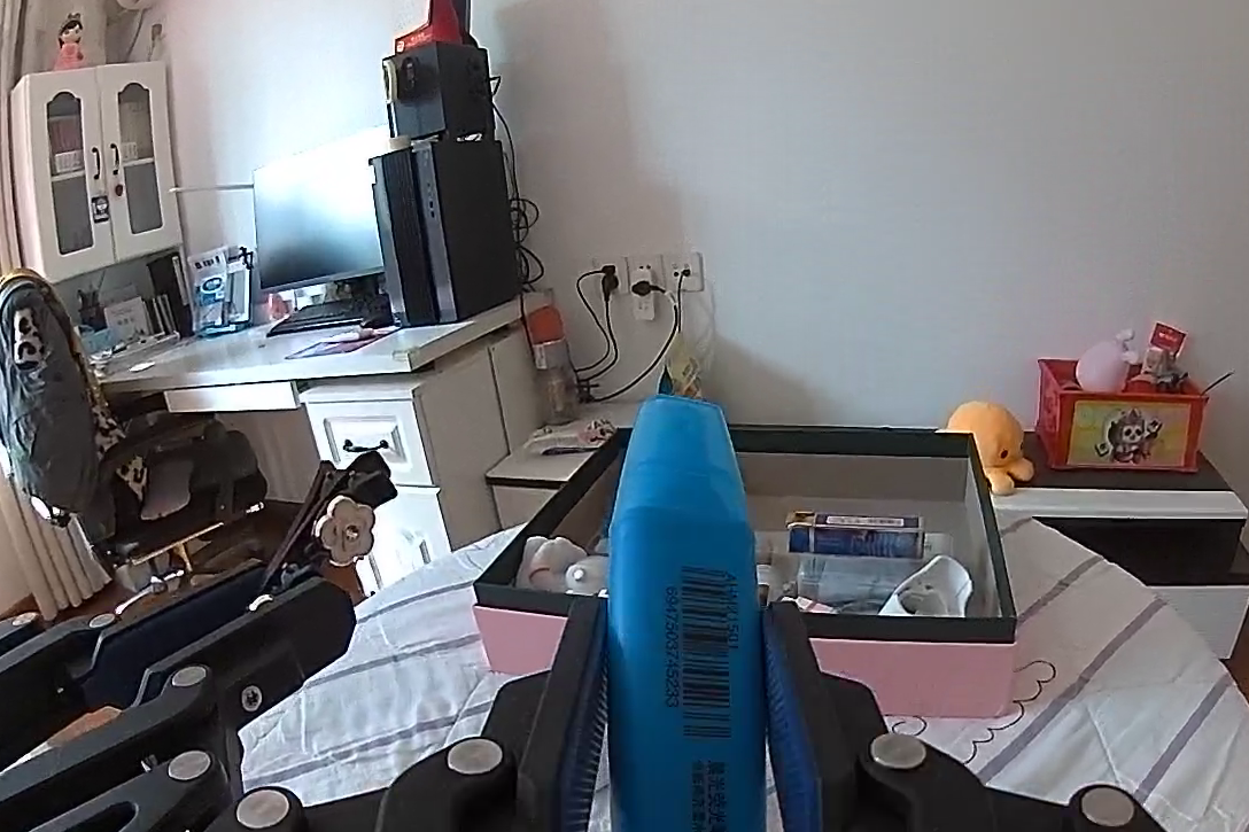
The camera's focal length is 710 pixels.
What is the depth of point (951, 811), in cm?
6.2
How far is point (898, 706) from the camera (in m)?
0.324
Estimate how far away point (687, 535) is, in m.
0.107
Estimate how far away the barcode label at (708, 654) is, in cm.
10.4
